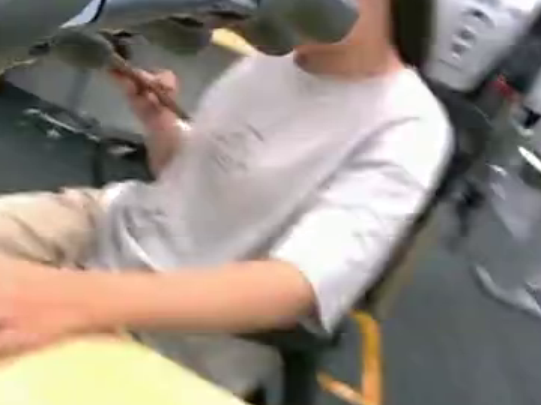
Query: Please give distance of the spot at (140, 323) from the spot at (148, 327). Give it in cm.
Result: 0.8 centimeters
Query: Please give distance of the spot at (456, 5) from the spot at (172, 294). Give it in cm.
Result: 129.8 centimeters
Query: Please give distance of the spot at (24, 278) from the spot at (62, 305). Give it in cm.
Result: 3.5 centimeters
Query: How far is the spot at (24, 278) from me, looking through this camera? Give it in cm.
Result: 46.8 centimeters
Query: So how far away from us is the spot at (172, 294) in this picture? Give it in cm.
Result: 52.2 centimeters
Query: Distance of the spot at (140, 323) from the lens? Give it in cm.
Result: 51.4 centimeters
